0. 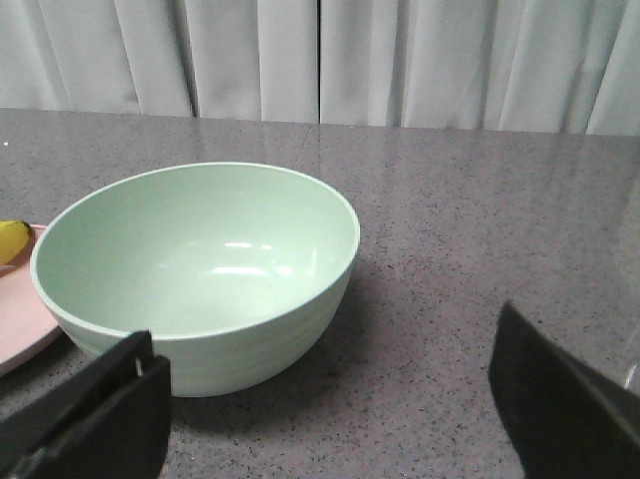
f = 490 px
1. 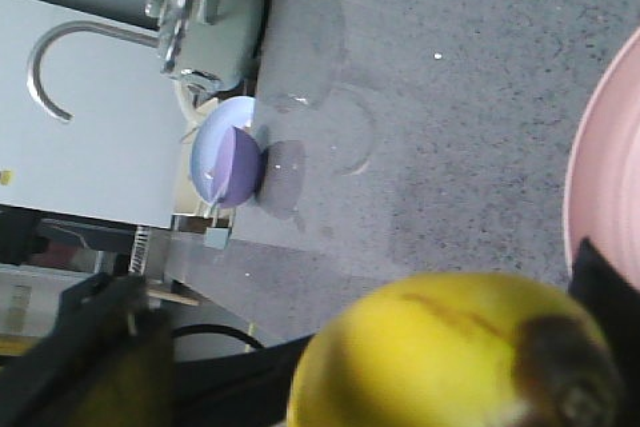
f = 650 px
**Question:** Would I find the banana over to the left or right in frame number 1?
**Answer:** right

